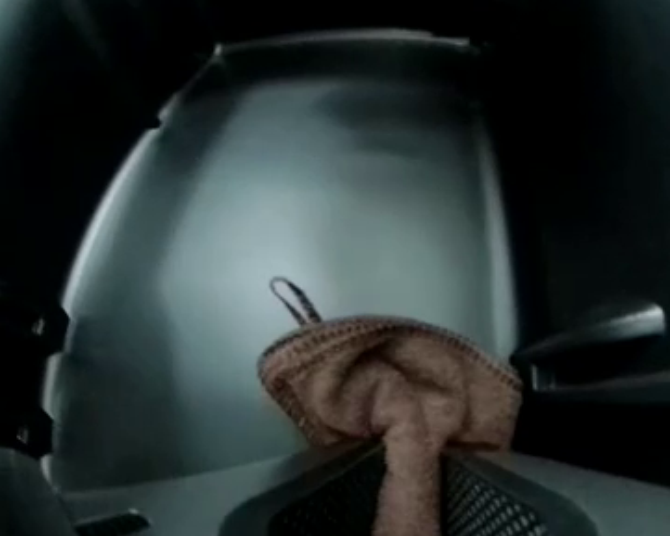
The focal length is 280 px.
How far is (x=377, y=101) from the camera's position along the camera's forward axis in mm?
201

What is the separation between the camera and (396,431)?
9.5cm

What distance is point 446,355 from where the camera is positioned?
103 mm

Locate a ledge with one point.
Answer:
[598,329]

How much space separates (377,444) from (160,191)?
22.3 centimetres

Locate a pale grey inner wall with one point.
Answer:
(316,186)

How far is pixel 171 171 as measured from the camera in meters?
0.213

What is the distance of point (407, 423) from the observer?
9.5cm

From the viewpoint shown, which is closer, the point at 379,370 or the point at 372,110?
the point at 379,370

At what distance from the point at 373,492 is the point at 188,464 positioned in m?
0.112

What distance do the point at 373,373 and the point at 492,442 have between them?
5.9cm

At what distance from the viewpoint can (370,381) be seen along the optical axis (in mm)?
107

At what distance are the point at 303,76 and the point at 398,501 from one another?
0.970ft

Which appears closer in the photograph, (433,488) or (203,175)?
(433,488)

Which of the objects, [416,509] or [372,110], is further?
[372,110]

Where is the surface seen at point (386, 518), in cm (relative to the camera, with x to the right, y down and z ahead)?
(1.4, 9.6, 8.2)

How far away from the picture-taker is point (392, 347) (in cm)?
10.9

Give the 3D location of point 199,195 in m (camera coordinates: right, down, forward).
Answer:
(-0.095, -0.050, 0.195)

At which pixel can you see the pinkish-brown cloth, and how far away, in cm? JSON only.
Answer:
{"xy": [396, 381], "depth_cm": 10.4}

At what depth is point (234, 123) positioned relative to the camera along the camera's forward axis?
0.717 ft
